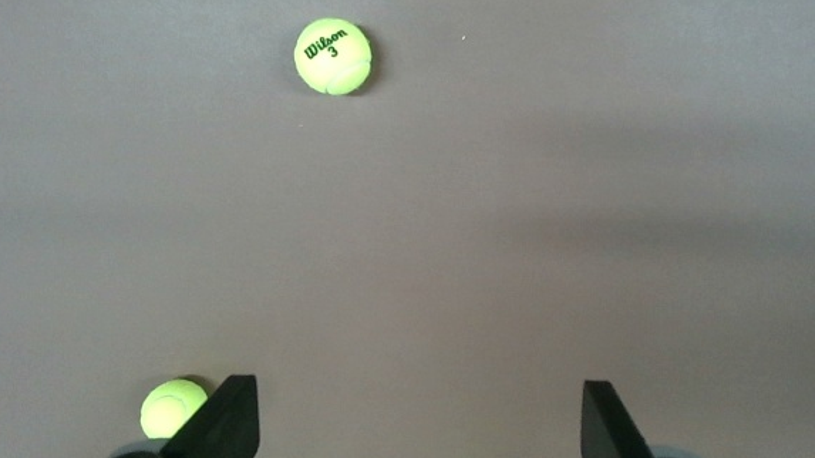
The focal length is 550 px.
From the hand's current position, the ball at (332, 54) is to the left.
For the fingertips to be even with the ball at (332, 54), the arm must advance 33.3 cm.
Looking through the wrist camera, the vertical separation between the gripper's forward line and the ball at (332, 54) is 16.3 cm up.
